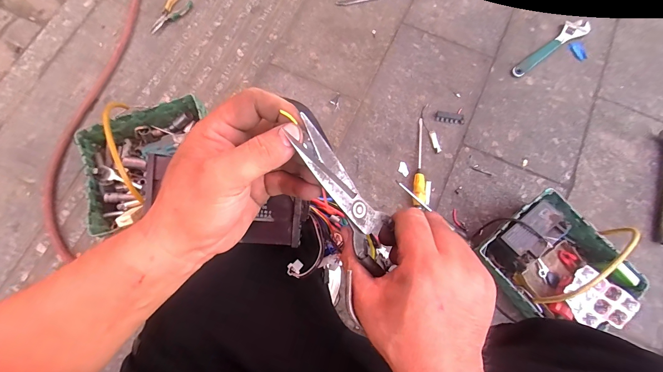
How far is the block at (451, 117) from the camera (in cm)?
86.6
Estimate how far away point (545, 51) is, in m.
0.908
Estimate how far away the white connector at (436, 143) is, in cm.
85.1
